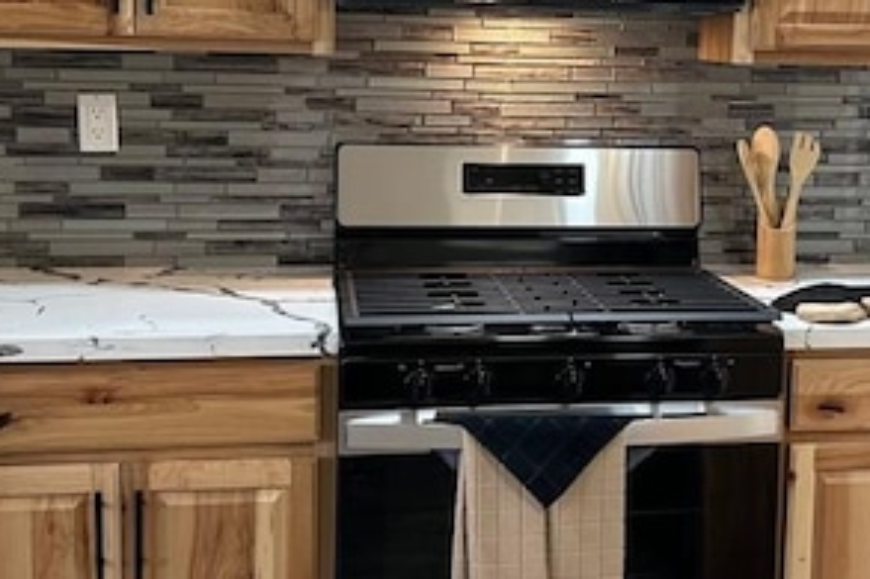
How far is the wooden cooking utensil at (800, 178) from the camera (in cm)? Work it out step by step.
Edge pixels: (807, 132), (793, 225)
Real span ≈ 20.1 cm
Span in pixels = √((807 - 793)² + (225 - 132)²) = 94 px
Focal length ≈ 1360 px
Depth = focal length · real span / span in pixels = 1360 · 20.1 / 94 = 290.8 cm
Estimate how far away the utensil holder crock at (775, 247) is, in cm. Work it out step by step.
Edge pixels: (764, 220), (764, 281)
Real span ≈ 12.8 cm
Span in pixels = 281 - 220 = 61 px
Depth = focal length · real span / span in pixels = 1360 · 12.8 / 61 = 285.4 cm
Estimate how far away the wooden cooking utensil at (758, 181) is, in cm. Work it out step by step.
Edge pixels: (756, 129), (765, 223)
Real span ≈ 20.3 cm
Span in pixels = √((765 - 756)² + (223 - 129)²) = 94 px
Depth = focal length · real span / span in pixels = 1360 · 20.3 / 94 = 293.7 cm
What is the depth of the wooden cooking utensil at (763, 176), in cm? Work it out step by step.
Edge pixels: (763, 124), (767, 227)
Real span ≈ 22.1 cm
Span in pixels = √((767 - 763)² + (227 - 124)²) = 103 px
Depth = focal length · real span / span in pixels = 1360 · 22.1 / 103 = 291.8 cm
